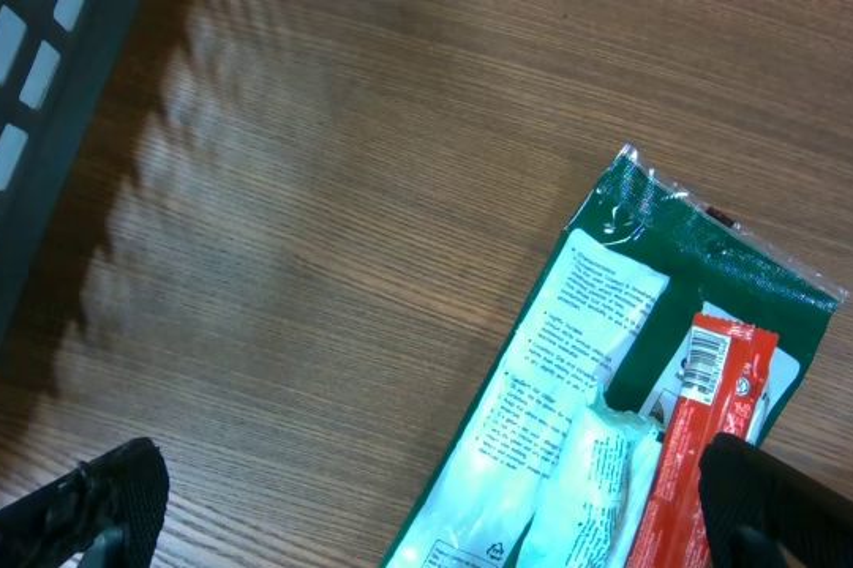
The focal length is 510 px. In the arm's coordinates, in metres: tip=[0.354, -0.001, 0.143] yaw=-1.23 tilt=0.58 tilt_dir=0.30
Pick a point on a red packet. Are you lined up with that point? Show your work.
Red packet: pixel (733, 346)
Where the gripper would land: (424, 393)
Gap right in the image ≈ 0.132 m
Gap up in the image ≈ 0.023 m
Image right, in the arm's axes = (cos(yaw), sin(yaw)) = (cos(-1.23), sin(-1.23)) = (0.334, -0.942)
Image up, in the arm's axes = (-sin(yaw), cos(yaw)) = (0.942, 0.334)
Move = gap right · image right + gap up · image up = 0.132 · (0.334, -0.942) + 0.023 · (0.942, 0.334) = (0.066, -0.117) m
New position = tip + move = (0.354, -0.001) + (0.066, -0.117) = (0.420, -0.118) m
Length of the move = √(0.066² + (-0.117)²) = 0.134 m
Lined up (within 0.02 m)? 0.134 ≥ 0.02, so no
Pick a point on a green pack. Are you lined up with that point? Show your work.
Green pack: pixel (656, 261)
Where the gripper would land: (424, 393)
Gap right in the image ≈ 0.113 m
Gap up in the image ≈ 0.065 m
Image right, in the arm's axes = (cos(yaw), sin(yaw)) = (cos(-1.23), sin(-1.23)) = (0.334, -0.942)
Image up, in the arm's axes = (-sin(yaw), cos(yaw)) = (0.942, 0.334)
Move = gap right · image right + gap up · image up = 0.113 · (0.334, -0.942) + 0.065 · (0.942, 0.334) = (0.099, -0.085) m
New position = tip + move = (0.354, -0.001) + (0.099, -0.085) = (0.453, -0.086) m
Length of the move = √(0.099² + (-0.085)²) = 0.130 m
Lined up (within 0.02 m)? 0.130 ≥ 0.02, so no
